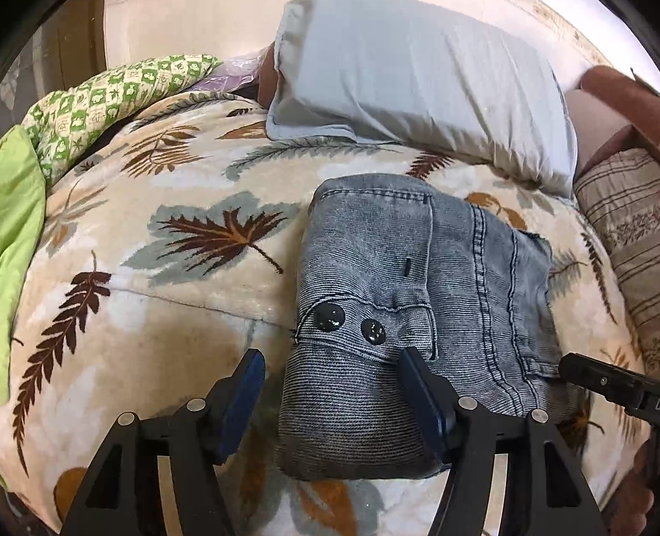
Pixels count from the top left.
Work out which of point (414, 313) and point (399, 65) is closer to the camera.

point (414, 313)

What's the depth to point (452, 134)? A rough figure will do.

approx. 35 cm

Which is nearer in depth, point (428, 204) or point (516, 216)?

point (428, 204)

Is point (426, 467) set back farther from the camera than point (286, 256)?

no

